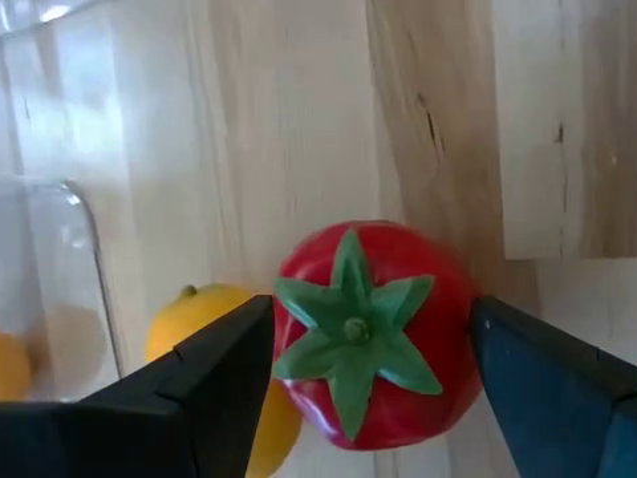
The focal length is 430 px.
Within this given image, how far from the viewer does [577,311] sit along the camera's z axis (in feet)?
0.449

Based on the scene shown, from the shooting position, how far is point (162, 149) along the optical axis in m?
0.210

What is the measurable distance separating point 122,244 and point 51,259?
0.205ft

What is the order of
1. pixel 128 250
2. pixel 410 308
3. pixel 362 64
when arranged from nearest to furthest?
pixel 410 308, pixel 362 64, pixel 128 250

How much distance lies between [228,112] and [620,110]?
146 millimetres

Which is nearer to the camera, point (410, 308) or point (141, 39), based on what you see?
point (410, 308)

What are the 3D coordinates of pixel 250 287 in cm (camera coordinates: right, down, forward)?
(-3.1, 2.2, 19.7)

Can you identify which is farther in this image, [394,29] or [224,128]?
[224,128]

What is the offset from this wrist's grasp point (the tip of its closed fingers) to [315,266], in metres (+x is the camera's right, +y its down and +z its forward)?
(-0.016, -0.013, 0.009)

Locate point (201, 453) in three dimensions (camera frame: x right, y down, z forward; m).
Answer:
(-0.017, 0.031, 0.063)

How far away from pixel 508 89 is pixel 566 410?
0.107m

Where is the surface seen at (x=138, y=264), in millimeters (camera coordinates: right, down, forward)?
(-93, 14, 228)

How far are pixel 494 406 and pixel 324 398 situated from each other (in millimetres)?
41

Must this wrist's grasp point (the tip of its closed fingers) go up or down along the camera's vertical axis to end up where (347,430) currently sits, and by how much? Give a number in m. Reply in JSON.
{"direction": "down", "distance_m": 0.026}

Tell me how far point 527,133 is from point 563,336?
0.082 meters

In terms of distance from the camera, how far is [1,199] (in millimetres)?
274

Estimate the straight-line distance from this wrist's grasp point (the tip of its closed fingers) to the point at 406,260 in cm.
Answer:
1.7

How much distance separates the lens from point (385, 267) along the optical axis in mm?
110

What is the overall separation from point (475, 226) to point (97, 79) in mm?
199

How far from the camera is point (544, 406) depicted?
0.073 metres

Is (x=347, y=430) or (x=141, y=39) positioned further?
(x=141, y=39)

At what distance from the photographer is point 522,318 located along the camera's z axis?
0.088 meters

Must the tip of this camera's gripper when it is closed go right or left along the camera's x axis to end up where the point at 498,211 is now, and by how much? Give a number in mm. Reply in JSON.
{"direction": "right", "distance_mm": 46}

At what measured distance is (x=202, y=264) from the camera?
8.20 inches

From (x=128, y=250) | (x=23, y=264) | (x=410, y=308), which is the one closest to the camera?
(x=410, y=308)

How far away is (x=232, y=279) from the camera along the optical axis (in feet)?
0.659

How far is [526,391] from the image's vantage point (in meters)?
0.078
